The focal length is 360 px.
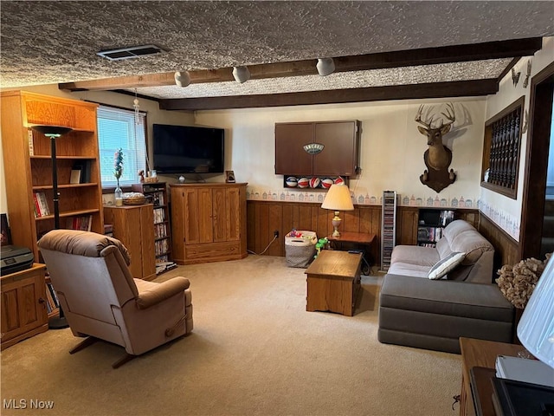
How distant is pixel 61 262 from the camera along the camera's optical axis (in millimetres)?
2561

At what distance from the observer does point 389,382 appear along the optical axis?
2.45m

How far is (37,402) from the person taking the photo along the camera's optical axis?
2.24m

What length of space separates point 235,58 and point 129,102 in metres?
3.64

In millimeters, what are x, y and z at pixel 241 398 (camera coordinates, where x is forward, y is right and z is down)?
(2281, -223, 1207)

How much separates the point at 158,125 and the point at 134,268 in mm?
2123

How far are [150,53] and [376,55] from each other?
78.8 inches

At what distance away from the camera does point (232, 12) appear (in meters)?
1.15

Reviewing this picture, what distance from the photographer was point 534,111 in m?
2.71

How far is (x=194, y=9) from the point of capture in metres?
1.11

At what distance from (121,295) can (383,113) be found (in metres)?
4.13

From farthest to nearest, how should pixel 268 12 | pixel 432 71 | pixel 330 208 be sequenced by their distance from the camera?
pixel 330 208
pixel 432 71
pixel 268 12

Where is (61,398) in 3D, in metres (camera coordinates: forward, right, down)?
(2.28, -1.37, 1.20)

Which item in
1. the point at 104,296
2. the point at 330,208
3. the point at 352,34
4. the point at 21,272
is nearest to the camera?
the point at 352,34

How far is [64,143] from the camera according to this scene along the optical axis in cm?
386

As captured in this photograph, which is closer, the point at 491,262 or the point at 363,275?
the point at 491,262

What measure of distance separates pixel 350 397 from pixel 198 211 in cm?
356

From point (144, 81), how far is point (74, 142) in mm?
1079

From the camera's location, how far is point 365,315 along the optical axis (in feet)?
11.7

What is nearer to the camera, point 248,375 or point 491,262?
point 248,375

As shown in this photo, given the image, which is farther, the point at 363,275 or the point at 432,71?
the point at 363,275

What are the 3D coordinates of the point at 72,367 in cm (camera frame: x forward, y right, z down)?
(262, -149, 116)

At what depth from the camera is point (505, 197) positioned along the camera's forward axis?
11.2 feet
